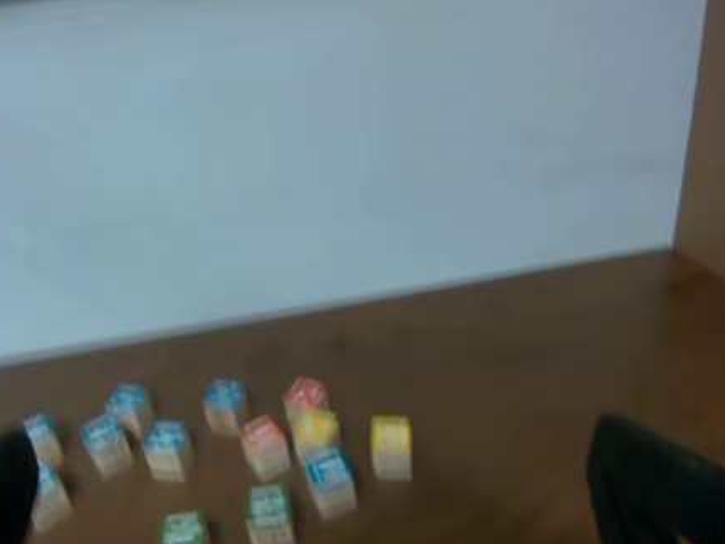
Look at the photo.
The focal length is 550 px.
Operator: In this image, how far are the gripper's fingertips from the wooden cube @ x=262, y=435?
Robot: about 14.8 in
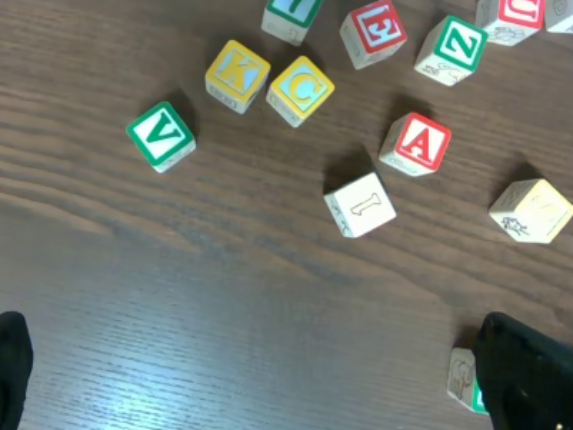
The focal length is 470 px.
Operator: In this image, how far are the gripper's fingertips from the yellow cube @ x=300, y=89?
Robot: about 8.3 in
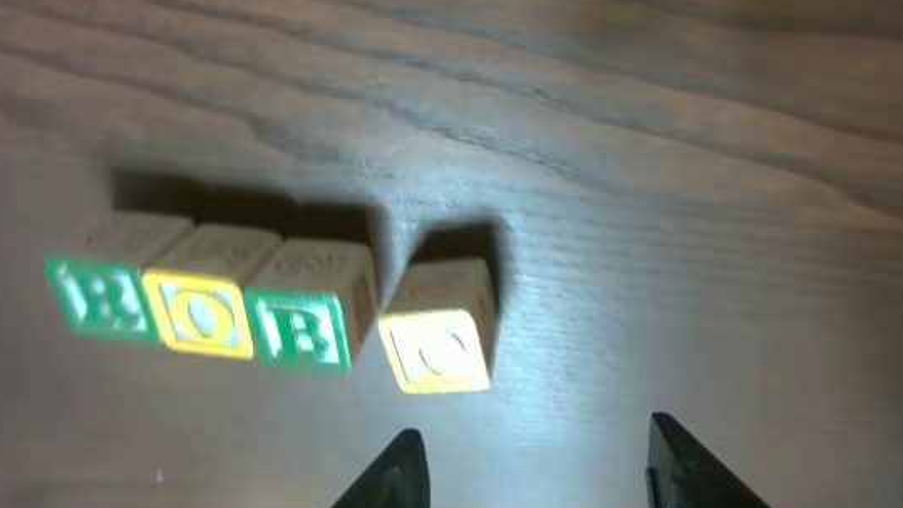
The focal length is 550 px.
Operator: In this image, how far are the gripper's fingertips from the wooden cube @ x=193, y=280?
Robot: about 4.7 in
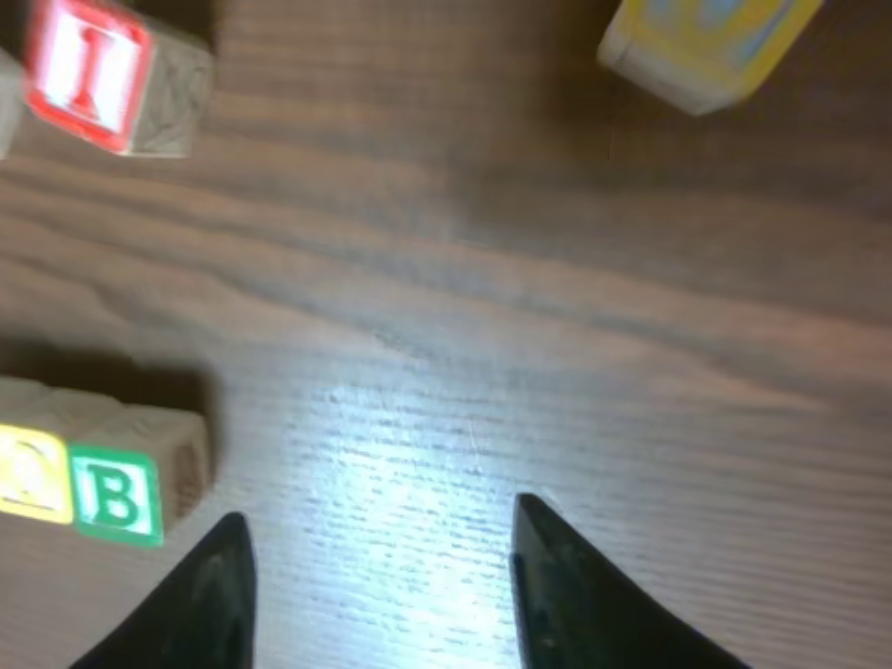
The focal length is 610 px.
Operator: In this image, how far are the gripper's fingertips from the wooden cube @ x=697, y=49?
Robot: about 4.3 in
